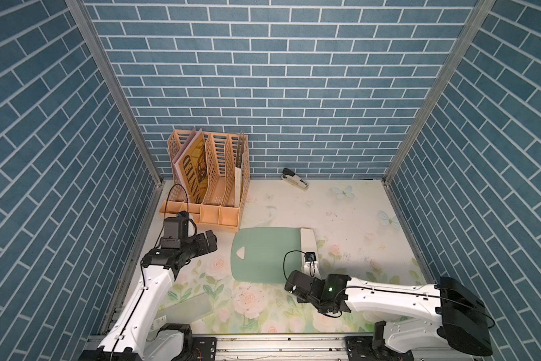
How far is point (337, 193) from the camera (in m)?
1.191
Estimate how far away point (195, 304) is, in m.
0.822
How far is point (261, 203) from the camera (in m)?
1.128
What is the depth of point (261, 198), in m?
1.156
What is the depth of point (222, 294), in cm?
86.5
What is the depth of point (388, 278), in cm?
90.9
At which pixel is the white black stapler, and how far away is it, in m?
(288, 175), 1.197 m
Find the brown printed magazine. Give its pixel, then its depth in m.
(190, 163), 0.954 m
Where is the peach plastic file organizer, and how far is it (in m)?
(217, 209), 0.998 m
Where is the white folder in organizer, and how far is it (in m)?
(237, 169), 0.852 m
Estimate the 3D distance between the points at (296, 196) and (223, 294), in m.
0.556
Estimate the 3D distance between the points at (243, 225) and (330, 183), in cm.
51.5
